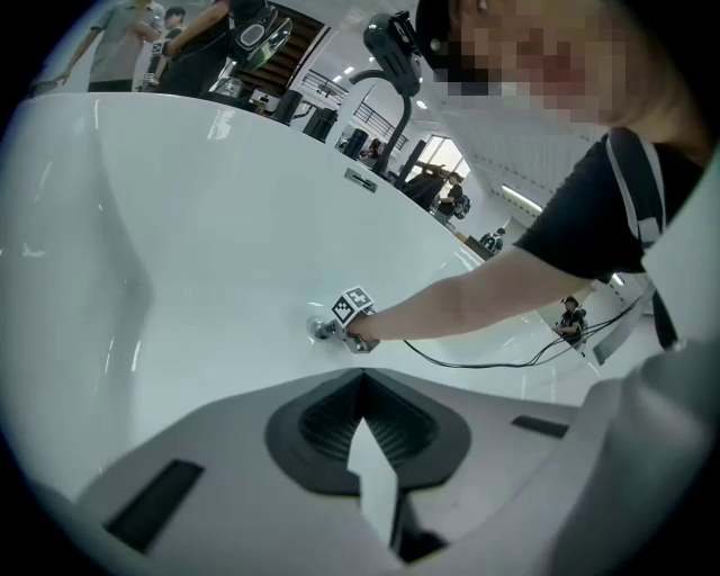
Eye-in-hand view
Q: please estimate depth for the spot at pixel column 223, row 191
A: 28.1 centimetres.
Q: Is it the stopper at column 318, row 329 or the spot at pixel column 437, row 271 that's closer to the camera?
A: The stopper at column 318, row 329.
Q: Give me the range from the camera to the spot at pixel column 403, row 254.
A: 69.9 centimetres.
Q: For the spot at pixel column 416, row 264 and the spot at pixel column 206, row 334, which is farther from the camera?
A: The spot at pixel column 416, row 264.
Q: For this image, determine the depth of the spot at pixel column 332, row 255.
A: 53.0 centimetres.
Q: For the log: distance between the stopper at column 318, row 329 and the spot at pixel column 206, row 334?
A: 33.0 centimetres.
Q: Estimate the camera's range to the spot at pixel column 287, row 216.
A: 39.5 centimetres.
